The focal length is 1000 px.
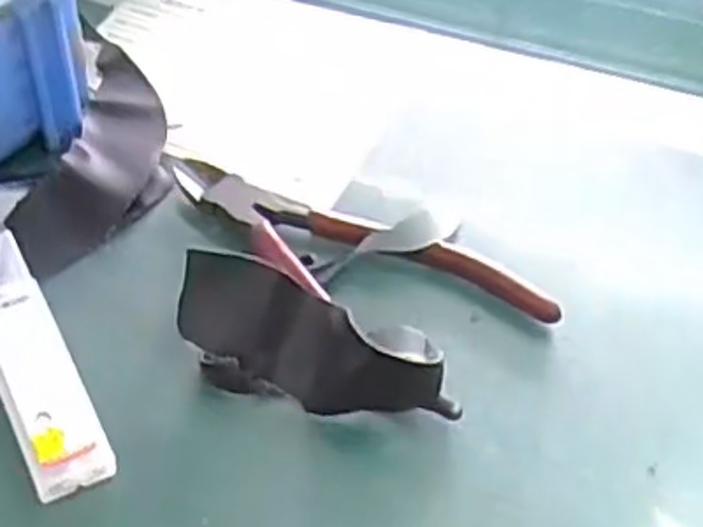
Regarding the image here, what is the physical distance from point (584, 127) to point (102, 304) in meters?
0.235

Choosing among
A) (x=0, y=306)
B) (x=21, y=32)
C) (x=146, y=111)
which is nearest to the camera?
(x=0, y=306)

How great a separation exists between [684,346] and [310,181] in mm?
163

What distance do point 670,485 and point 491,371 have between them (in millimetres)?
71

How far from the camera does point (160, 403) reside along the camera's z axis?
339 mm

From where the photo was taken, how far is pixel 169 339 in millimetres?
357

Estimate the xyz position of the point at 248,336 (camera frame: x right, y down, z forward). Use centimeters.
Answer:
(-3.5, 2.5, 34.2)

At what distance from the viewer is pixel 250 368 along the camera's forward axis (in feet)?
1.120

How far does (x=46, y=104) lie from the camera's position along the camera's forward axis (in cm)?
40.5

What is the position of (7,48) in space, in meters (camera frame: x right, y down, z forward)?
(-0.132, -0.083, 0.381)

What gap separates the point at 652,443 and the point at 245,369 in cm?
14.2

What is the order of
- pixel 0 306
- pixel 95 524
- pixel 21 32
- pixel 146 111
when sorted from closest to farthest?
pixel 95 524 → pixel 0 306 → pixel 21 32 → pixel 146 111

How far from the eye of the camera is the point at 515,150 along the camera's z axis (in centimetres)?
44.8

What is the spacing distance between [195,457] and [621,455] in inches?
5.65

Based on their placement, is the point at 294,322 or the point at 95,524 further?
the point at 294,322

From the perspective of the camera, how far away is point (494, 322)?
37.9 cm

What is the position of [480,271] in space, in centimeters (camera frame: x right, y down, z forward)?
(4.9, 0.3, 38.0)

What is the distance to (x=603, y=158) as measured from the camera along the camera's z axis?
0.446m

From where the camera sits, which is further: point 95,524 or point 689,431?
point 689,431

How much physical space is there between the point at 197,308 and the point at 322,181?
3.97 inches

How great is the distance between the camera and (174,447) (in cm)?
32.9

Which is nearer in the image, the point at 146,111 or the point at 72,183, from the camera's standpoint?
the point at 72,183

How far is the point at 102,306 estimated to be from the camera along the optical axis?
36.0cm
